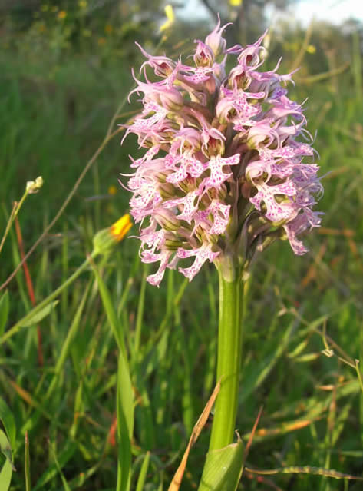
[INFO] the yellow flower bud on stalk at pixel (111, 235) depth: 9.1 inches
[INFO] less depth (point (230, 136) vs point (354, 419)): Point (230, 136)
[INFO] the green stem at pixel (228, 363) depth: 7.6 inches
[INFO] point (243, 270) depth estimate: 7.5 inches
